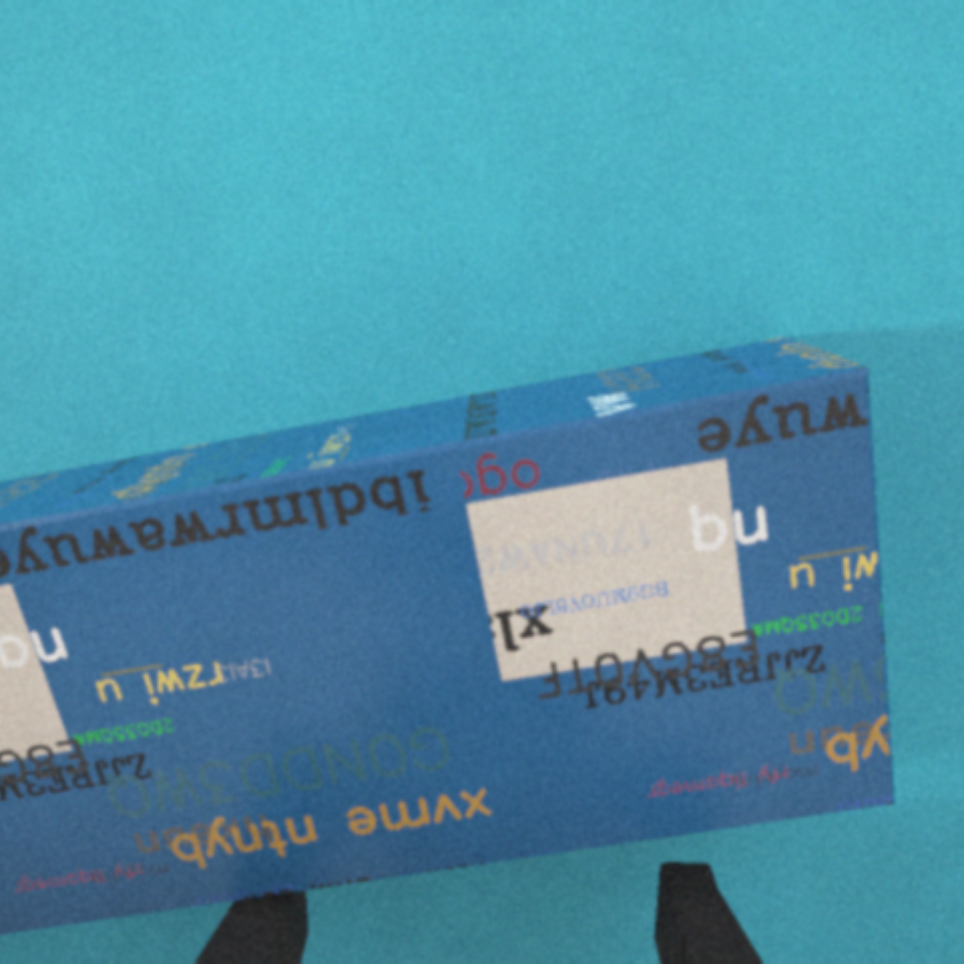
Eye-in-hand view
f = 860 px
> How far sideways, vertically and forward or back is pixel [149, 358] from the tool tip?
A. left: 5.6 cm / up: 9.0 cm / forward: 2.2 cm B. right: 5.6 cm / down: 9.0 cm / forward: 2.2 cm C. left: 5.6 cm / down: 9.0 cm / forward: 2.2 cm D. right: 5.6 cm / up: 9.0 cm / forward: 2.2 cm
A. left: 5.6 cm / up: 9.0 cm / forward: 2.2 cm
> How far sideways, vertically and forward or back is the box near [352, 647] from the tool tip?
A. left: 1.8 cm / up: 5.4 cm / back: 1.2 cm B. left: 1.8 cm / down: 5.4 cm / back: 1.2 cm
A. left: 1.8 cm / up: 5.4 cm / back: 1.2 cm
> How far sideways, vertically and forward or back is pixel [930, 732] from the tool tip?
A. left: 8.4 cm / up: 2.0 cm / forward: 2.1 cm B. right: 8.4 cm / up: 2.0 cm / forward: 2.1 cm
B. right: 8.4 cm / up: 2.0 cm / forward: 2.1 cm
